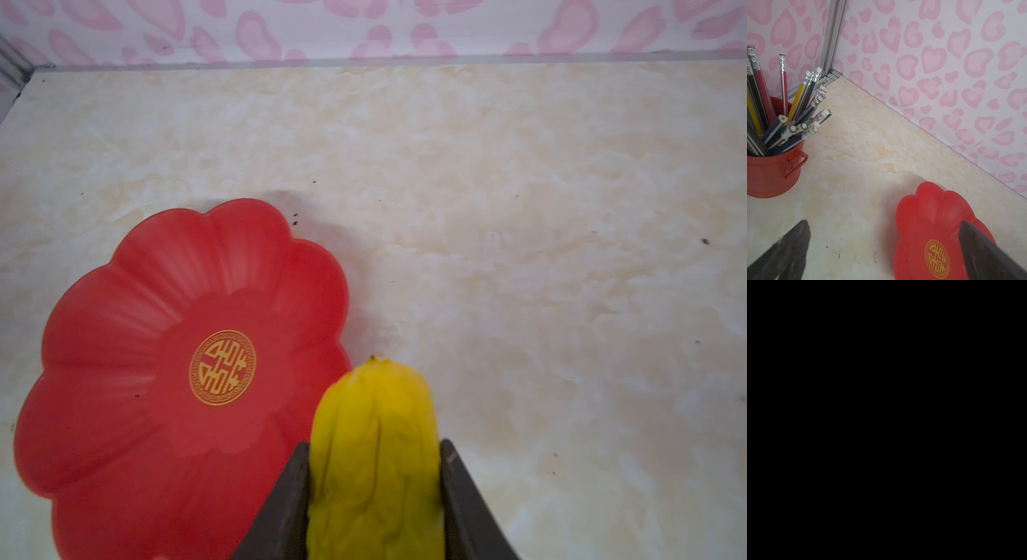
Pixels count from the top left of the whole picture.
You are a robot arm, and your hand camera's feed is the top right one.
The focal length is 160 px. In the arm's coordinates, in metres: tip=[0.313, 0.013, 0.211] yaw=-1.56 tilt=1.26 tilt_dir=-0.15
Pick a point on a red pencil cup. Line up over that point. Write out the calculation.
Red pencil cup: pixel (766, 174)
Spot straight below the gripper: (818, 271)
Error right in the picture ~ -0.100 m
Error up in the picture ~ 0.081 m
Picture right, in the arm's axes = (cos(yaw), sin(yaw)) = (cos(-1.56), sin(-1.56)) = (0.011, -1.000)
Picture up, in the arm's axes = (-sin(yaw), cos(yaw)) = (1.000, 0.011)
Move = error right * picture right + error up * picture up = -0.100 * (0.011, -1.000) + 0.081 * (1.000, 0.011) = (0.080, 0.101) m
Goal = tip + move = (0.313, 0.013) + (0.080, 0.101) = (0.393, 0.114) m
Distance to move = sqrt(0.080**2 + 0.101**2) = 0.129 m
Lined up before moving (within 0.02 m)? 0.129 >= 0.02, so no
